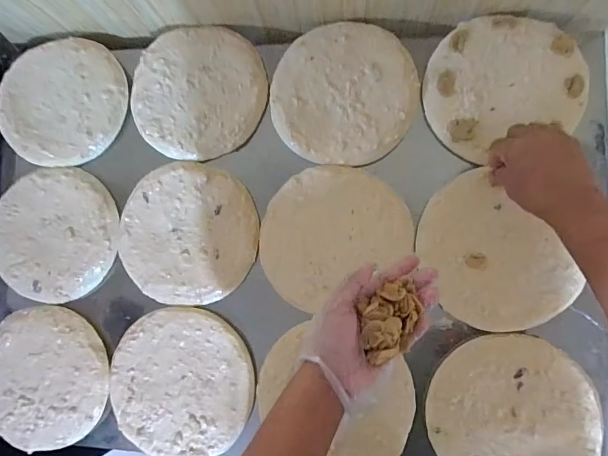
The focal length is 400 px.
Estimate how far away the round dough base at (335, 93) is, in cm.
54.9
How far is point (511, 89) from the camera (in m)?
0.518
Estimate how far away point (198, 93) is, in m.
0.572
